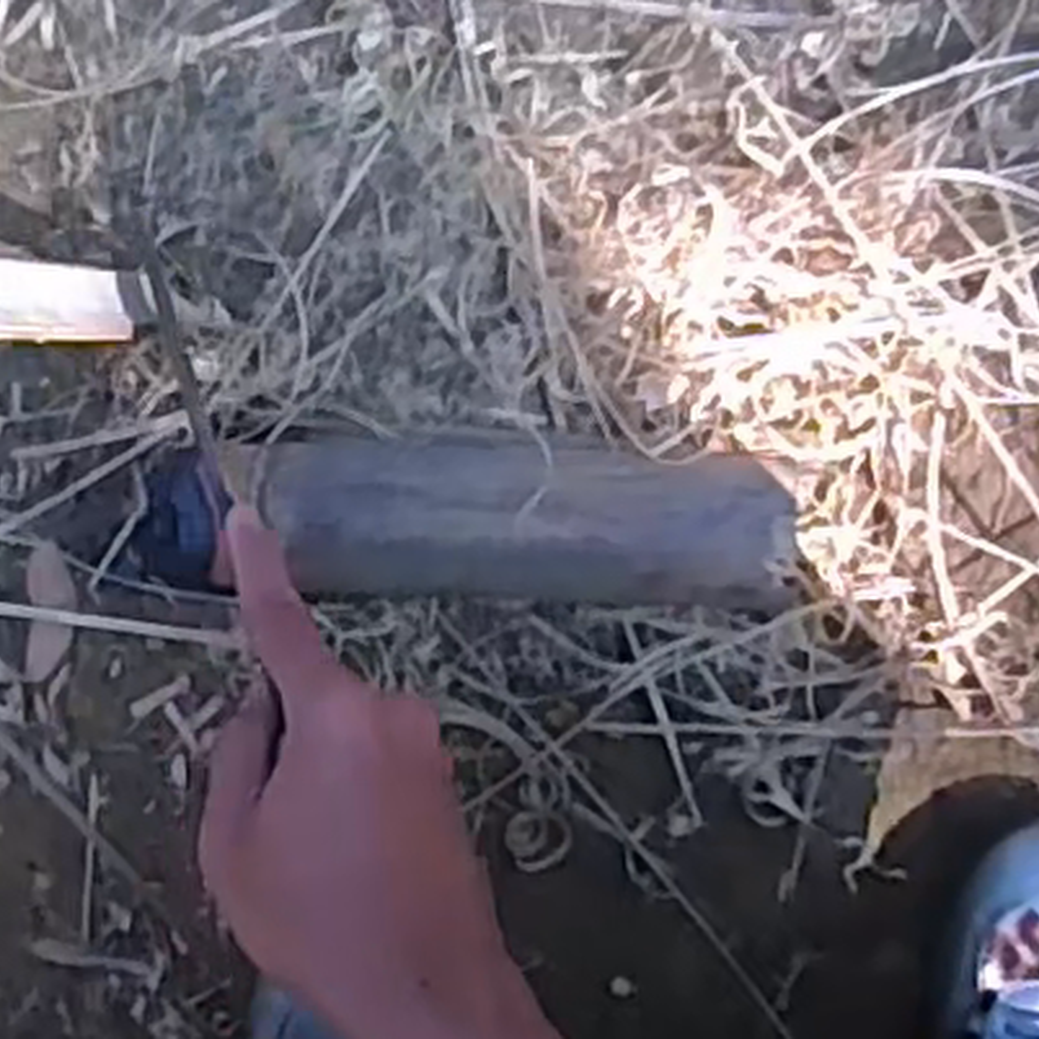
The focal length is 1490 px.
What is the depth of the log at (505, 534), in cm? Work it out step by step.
Edge pixels: (146, 508), (792, 525)
Physical size ≈ 25.0 cm
Apparent size = √((792 - 146)² + (525 - 508)²) = 646 px
Distance from the camera = focal length × physical size / apparent size = 1490 × 25.0 / 646 = 57.7 cm
